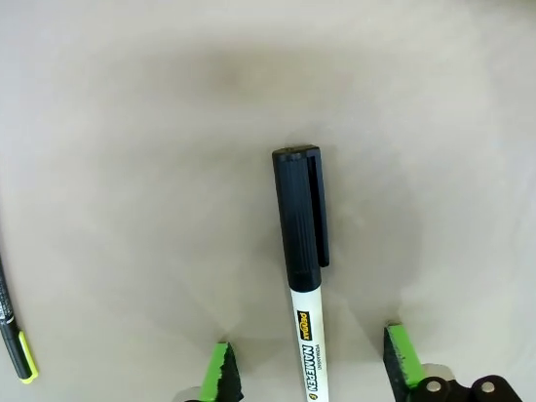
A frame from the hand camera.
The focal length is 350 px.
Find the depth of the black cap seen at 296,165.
Roughly 11.1 cm
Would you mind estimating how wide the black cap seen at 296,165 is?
Roughly 1.5 cm
